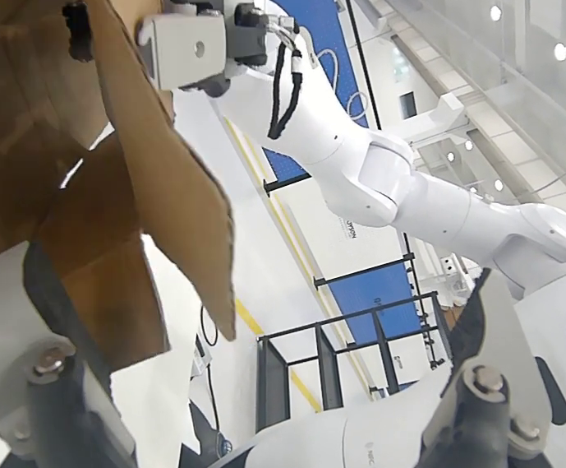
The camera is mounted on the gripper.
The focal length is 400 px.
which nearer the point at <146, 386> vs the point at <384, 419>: point at <146, 386>
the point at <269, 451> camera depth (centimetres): 56.7
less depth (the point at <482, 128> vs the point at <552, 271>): point at <552, 271>
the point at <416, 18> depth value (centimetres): 629.7
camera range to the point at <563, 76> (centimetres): 459.1
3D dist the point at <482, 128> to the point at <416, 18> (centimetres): 215.8
